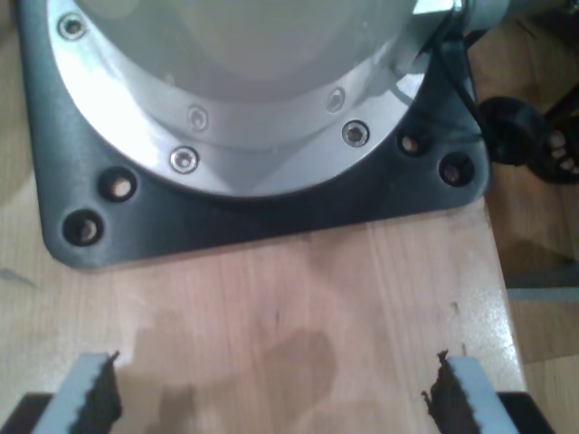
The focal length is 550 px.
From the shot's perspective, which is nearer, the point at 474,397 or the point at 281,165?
the point at 474,397

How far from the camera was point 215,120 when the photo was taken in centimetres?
11.7

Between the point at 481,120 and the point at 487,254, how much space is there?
45 mm

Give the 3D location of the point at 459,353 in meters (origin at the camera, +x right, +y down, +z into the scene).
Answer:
(0.037, 0.029, 0.121)

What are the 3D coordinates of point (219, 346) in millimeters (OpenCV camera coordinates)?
(-23, 41, 179)

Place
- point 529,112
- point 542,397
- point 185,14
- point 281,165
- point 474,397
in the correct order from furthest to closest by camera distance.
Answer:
1. point 542,397
2. point 529,112
3. point 281,165
4. point 474,397
5. point 185,14

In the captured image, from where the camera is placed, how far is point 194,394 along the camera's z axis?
0.177 m

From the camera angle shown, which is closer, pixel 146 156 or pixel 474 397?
pixel 474 397

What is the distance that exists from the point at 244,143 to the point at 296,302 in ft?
0.227

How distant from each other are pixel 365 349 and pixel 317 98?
10.3 cm

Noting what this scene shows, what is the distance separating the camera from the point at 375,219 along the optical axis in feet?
0.600

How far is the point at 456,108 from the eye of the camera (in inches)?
7.47

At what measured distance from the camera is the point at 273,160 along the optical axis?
15.4cm

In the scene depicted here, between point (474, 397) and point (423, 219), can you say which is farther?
point (423, 219)

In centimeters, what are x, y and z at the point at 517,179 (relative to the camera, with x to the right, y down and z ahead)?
(41.6, -7.6, 102.2)

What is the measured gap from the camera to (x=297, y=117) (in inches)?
4.53

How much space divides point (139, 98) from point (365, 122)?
60 mm

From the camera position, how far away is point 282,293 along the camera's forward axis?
183mm

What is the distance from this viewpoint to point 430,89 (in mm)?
175

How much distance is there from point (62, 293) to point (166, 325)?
34 mm

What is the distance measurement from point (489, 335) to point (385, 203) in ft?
0.186

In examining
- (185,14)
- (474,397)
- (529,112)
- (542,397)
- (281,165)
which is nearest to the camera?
(185,14)

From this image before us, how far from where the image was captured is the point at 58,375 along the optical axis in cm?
17.4
